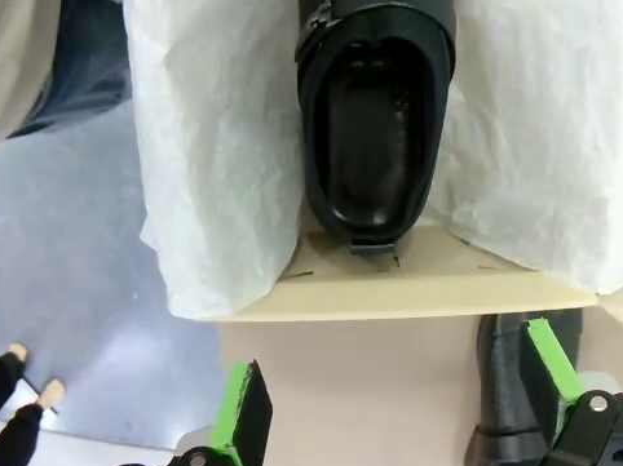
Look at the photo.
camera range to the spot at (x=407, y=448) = 41.0 centimeters.
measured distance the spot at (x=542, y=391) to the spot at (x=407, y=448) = 34.8 centimeters.
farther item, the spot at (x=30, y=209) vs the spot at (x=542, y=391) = The spot at (x=30, y=209).
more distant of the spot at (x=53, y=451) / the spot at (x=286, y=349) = The spot at (x=53, y=451).
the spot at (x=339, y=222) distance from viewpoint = 23.5 centimeters.
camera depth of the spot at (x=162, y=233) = 21.9 centimeters.
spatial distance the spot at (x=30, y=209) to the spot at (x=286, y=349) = 134.6 centimeters.
